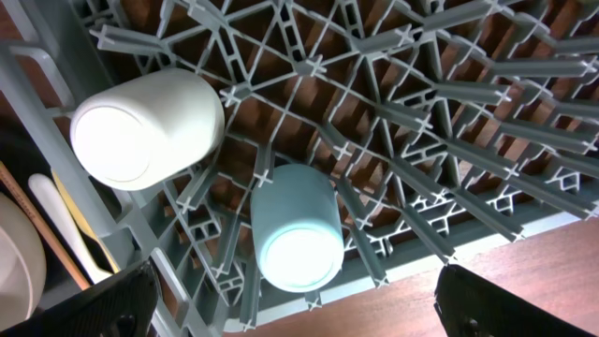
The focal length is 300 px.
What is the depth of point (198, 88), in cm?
22.0
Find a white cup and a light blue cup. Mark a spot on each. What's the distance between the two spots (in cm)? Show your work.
White cup: at (144, 132), depth ≈ 16.7 cm
Light blue cup: at (295, 229), depth ≈ 19.6 cm
Difference across the image ≈ 10.2 cm
Depth difference = 19.6 - 16.7 = 2.9 cm
Total distance = sqrt(difference across the image^2 + depth difference^2) = sqrt(10.2^2 + 2.9^2) = 10.6 cm
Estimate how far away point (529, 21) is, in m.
0.24
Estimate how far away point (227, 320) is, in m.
0.30
